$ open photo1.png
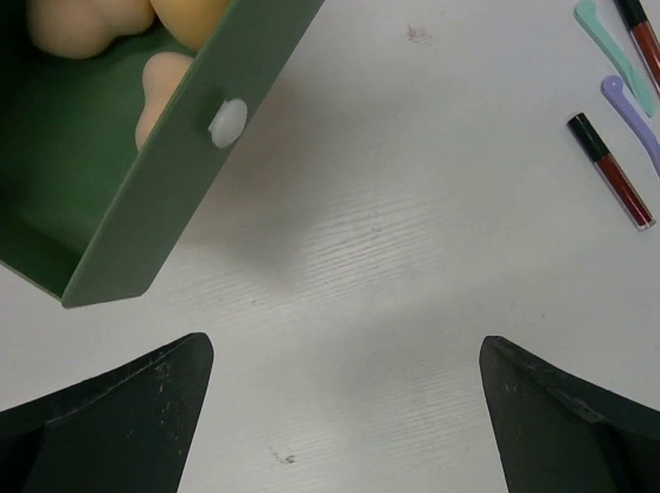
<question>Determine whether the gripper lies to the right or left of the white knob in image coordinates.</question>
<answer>right</answer>
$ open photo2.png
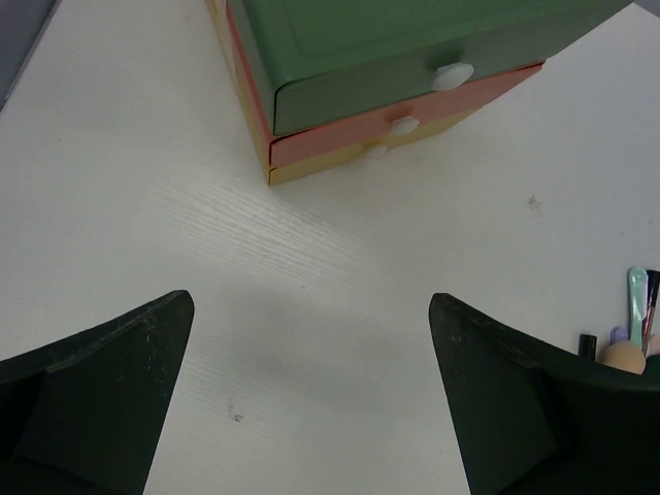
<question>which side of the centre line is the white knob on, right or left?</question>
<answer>right</answer>
